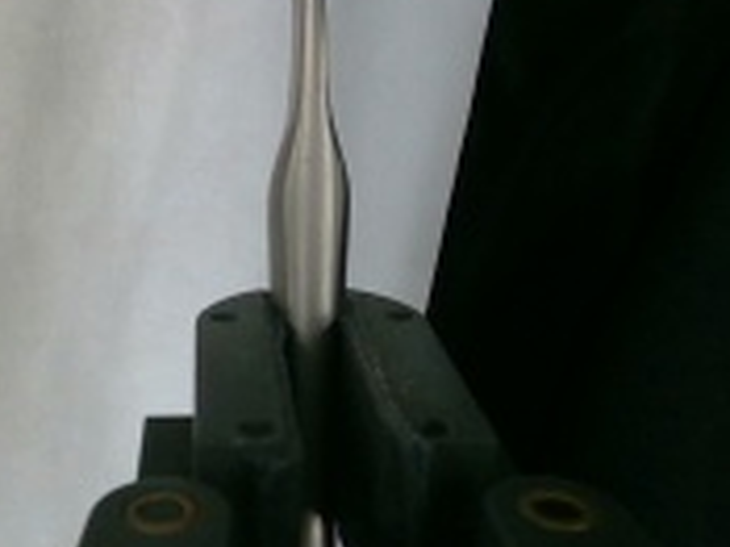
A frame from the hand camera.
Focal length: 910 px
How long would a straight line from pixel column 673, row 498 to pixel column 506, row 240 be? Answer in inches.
2.7 inches.
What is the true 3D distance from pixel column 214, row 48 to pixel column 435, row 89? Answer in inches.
1.7 inches.
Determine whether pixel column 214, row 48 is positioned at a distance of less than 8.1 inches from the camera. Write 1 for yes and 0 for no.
1
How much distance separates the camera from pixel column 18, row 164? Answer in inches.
6.0 inches.
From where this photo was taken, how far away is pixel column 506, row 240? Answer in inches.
8.9 inches.
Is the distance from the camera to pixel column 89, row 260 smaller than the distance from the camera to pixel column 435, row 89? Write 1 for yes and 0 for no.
1
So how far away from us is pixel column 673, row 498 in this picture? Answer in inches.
8.1 inches.
